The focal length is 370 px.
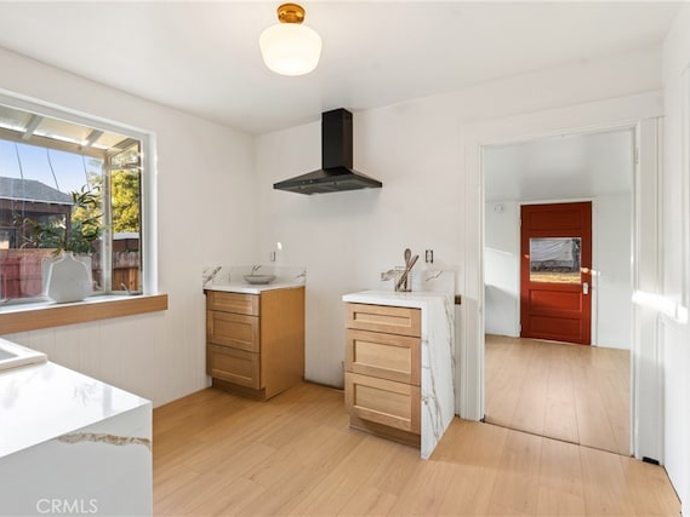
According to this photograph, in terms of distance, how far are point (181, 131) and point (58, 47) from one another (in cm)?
101

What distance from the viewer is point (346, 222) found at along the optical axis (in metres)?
3.16

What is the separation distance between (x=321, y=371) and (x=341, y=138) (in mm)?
2026

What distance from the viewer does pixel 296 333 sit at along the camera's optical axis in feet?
10.8

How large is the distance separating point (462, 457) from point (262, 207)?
2680 mm

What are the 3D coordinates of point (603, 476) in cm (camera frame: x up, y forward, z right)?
(-116, 201, 137)

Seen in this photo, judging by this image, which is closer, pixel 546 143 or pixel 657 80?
pixel 657 80

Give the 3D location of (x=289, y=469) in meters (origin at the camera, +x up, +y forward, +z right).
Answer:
(-1.17, 2.01, -0.31)

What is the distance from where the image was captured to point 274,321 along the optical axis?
119 inches

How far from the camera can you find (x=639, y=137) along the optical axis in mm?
2150

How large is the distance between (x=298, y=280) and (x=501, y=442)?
2.01m

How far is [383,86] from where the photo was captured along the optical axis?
258 centimetres

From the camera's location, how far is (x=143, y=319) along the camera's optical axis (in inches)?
105

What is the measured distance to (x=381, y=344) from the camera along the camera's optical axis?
2.31m

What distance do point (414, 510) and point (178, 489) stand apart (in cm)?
116

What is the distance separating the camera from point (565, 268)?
550cm

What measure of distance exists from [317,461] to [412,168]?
212 cm

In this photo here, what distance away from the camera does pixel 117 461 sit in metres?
0.67

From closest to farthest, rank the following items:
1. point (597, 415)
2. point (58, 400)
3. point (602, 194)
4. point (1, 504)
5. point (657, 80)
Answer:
point (1, 504), point (58, 400), point (657, 80), point (597, 415), point (602, 194)

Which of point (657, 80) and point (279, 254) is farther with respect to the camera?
point (279, 254)

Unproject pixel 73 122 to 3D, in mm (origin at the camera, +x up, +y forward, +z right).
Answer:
(917, 2384, -1837)

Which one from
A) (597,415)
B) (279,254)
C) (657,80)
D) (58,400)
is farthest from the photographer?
(279,254)

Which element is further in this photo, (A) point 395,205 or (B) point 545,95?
(A) point 395,205
